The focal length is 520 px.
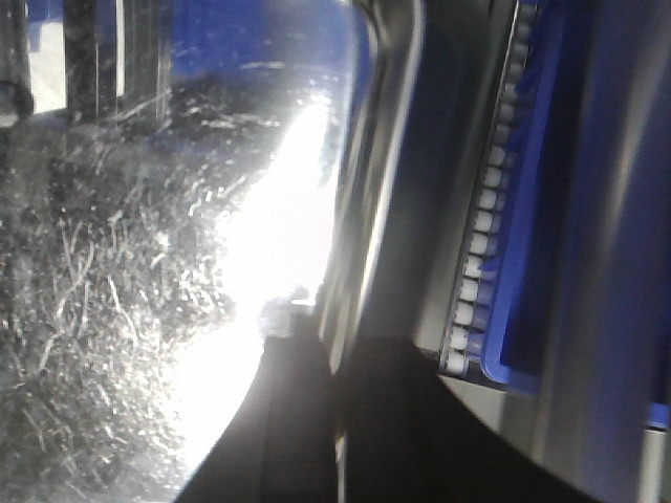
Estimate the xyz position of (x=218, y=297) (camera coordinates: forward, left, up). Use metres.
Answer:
(0.188, 0.042, -0.023)

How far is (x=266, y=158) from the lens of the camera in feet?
0.608

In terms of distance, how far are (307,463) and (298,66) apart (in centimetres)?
14.3

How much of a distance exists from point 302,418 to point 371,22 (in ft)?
0.473

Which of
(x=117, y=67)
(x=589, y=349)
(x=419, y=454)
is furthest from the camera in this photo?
(x=117, y=67)

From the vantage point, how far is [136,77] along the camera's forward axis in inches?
7.26

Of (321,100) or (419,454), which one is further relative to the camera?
(321,100)

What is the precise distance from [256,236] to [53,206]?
0.073m

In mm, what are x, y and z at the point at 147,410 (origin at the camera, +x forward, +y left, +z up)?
(192, 69, -65)

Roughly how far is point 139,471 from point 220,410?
3.8cm

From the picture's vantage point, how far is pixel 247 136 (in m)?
0.185

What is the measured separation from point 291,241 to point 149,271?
0.052 metres

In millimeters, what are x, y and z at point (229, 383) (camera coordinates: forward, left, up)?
(191, 38, -55)

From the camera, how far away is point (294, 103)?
18.5cm

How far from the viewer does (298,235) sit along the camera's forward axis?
0.617 feet

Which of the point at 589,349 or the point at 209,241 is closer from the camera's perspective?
the point at 589,349

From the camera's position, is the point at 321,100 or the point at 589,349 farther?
the point at 321,100

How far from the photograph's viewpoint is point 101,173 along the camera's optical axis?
0.187m

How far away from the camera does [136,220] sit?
186 millimetres

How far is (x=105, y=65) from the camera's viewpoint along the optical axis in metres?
0.185

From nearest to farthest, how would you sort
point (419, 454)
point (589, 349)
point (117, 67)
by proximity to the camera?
point (419, 454) < point (589, 349) < point (117, 67)

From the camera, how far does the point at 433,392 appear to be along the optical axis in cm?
9.2
